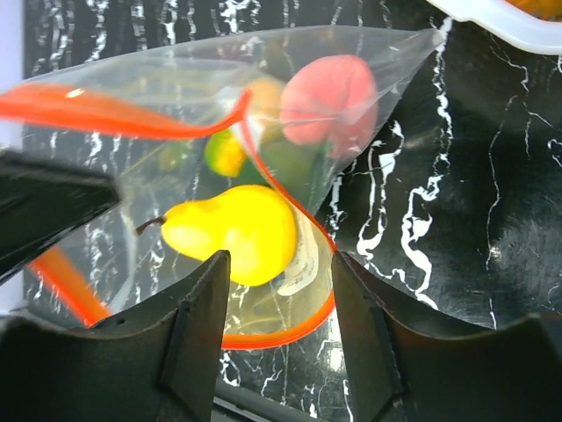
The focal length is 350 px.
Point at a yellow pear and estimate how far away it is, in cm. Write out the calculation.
Pixel: (248, 220)
Edges: (190, 202), (292, 256)
Size in the image = sqrt((292 - 190)^2 + (256 - 202)^2) = 115 px
True size: about 8.0 cm
Distance from the camera = focal length * true size / size in the image = 350 * 8.0 / 115 = 24.3 cm
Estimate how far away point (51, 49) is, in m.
0.579
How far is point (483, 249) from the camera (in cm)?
26.5
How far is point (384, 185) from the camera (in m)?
0.303
